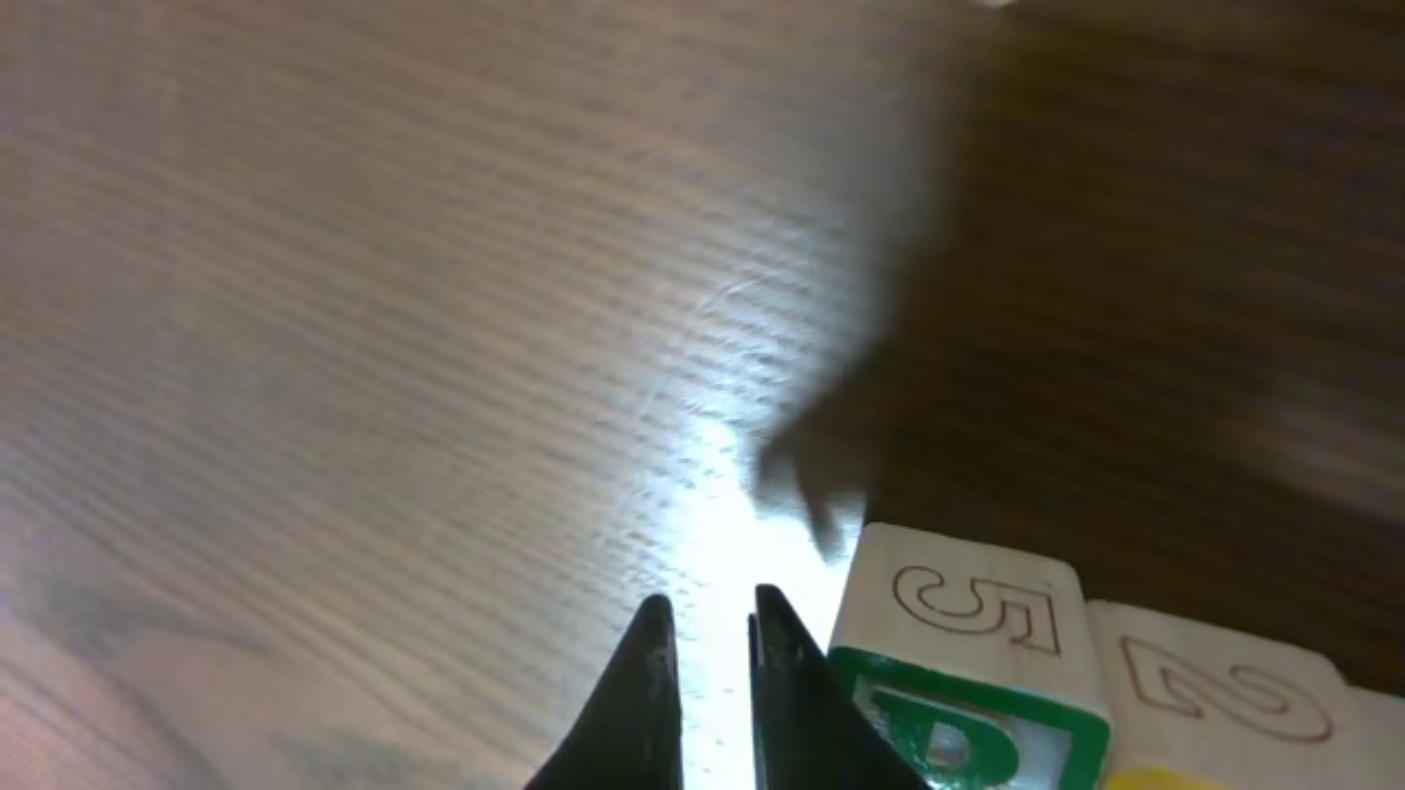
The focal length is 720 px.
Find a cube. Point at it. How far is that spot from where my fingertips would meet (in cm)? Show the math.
Where the fingertips would meet: at (694, 653), depth: about 9.5 cm
Cube: at (962, 657), depth: about 7.9 cm
Ahead = object depth - fingertip depth = 7.9 - 9.5 = -1.6 cm
Right of the fingertips: about 3.0 cm
Down from the fingertips: about -0.5 cm
Straight-line distance = sqrt(ahead^2 + right^2 + down^2) = sqrt((-1.6)^2 + 3.0^2 + (-0.5)^2) = 3.4 cm
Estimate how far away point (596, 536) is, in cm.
12.7
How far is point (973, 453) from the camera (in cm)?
9.9
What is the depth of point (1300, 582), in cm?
8.9
